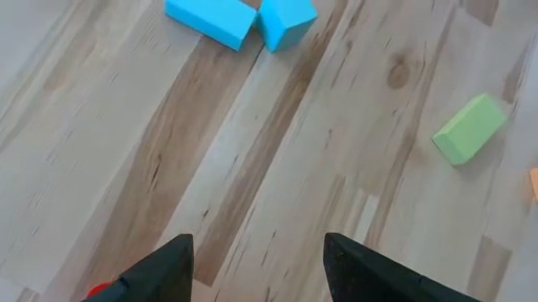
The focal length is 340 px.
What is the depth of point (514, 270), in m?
0.274
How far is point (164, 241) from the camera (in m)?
0.219
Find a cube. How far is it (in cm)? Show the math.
Location: (296, 21)
Opposite edges: (258, 26), (310, 26)
Size in the image = 310 − 258 = 52 px
True size ≈ 3.8 cm
Distance from the camera = focal length × true size / size in the image = 340 × 3.8 / 52 = 24.8 cm
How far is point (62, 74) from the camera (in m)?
0.222
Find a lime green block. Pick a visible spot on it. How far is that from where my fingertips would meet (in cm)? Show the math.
Where the fingertips would meet: at (263, 251), depth ≈ 11.0 cm
Lime green block: at (479, 120), depth ≈ 27.5 cm
Ahead = object depth − fingertip depth = 27.5 − 11.0 = 16.5 cm
Right of the fingertips ≈ 19.3 cm
Down from the fingertips ≈ -7.8 cm
Straight-line distance = √(ahead² + right² + down²) = √(16.5² + 19.3² + (-7.8)²) = 26.6 cm
